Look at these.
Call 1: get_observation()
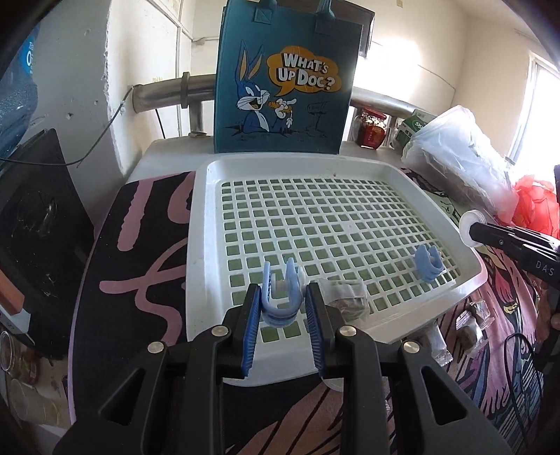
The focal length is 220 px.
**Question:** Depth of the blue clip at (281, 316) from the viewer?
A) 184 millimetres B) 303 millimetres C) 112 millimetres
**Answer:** C) 112 millimetres

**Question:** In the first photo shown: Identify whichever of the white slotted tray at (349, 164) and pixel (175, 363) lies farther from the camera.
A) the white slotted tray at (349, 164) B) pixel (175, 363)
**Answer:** A) the white slotted tray at (349, 164)

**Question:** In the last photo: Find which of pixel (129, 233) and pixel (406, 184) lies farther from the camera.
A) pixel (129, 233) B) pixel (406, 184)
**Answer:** B) pixel (406, 184)

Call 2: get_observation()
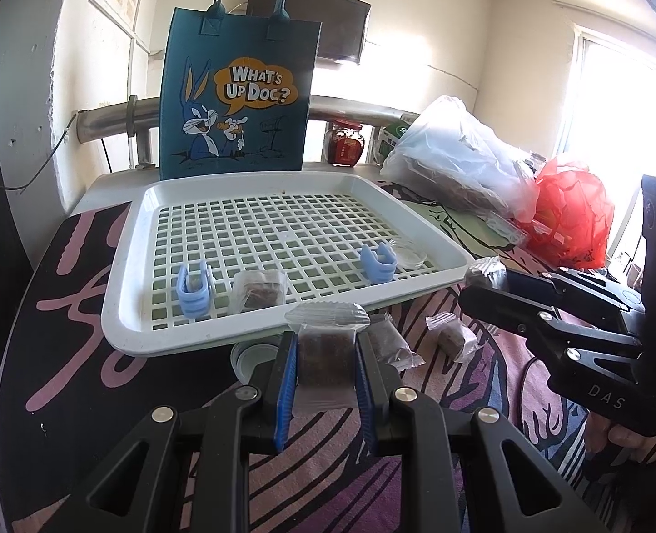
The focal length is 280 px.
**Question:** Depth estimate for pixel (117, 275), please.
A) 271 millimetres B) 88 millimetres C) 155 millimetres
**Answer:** C) 155 millimetres

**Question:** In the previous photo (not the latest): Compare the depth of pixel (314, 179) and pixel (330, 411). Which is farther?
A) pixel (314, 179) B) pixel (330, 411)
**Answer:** A) pixel (314, 179)

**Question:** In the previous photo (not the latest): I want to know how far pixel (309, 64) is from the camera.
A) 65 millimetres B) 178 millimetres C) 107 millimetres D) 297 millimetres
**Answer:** D) 297 millimetres

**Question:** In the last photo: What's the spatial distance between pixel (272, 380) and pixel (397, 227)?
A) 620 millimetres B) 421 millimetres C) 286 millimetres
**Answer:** C) 286 millimetres

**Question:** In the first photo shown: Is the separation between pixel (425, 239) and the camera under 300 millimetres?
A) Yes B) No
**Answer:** A) Yes

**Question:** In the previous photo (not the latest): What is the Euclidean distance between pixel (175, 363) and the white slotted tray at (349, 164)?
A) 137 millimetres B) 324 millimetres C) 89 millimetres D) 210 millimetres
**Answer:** B) 324 millimetres

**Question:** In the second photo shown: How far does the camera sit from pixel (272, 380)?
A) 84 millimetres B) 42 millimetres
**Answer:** A) 84 millimetres

